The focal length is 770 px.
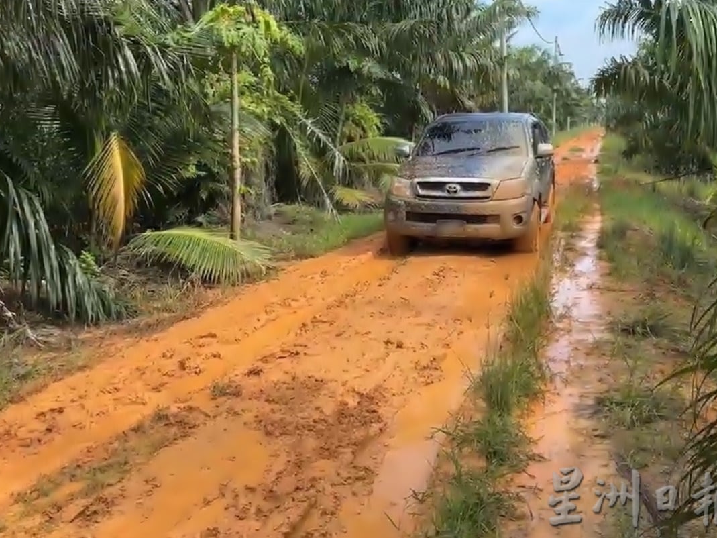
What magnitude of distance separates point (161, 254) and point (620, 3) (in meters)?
6.65

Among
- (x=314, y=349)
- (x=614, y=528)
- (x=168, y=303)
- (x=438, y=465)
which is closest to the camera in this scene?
(x=614, y=528)

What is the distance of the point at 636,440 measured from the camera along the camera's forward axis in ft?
13.6

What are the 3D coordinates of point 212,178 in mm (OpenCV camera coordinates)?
(-2006, -1247, 10512)

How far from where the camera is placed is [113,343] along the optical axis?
6.45 metres

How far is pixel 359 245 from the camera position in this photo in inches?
426

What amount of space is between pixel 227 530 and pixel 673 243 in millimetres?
7612

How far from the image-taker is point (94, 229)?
8546 mm

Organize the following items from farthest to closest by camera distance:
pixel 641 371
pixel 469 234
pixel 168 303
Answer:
pixel 469 234, pixel 168 303, pixel 641 371

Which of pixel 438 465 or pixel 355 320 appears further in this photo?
pixel 355 320

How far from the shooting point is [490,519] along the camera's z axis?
3.40 meters

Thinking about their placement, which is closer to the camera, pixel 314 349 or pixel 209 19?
pixel 314 349

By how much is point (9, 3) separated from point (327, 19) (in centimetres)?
1027

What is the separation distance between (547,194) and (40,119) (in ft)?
22.4

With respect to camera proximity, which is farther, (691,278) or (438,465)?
(691,278)

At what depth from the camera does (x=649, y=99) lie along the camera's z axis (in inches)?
463

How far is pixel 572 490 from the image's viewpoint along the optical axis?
371cm

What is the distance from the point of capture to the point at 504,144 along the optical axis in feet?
32.9

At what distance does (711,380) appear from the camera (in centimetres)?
505

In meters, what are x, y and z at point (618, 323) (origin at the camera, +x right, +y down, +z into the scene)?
(2.16, 0.45, 6.37)

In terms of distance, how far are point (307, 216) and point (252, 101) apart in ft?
11.0

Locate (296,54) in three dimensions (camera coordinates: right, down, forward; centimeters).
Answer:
(-89, -306, 1096)

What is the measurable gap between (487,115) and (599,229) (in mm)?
2515
